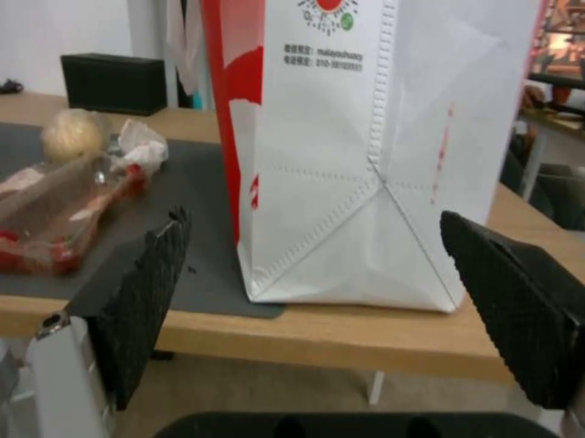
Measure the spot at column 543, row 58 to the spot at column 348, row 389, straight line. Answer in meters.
Somewhere around 1.185 m.
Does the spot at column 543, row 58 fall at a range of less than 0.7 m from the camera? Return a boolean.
False
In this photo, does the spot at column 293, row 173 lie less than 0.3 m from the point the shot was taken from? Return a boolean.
True
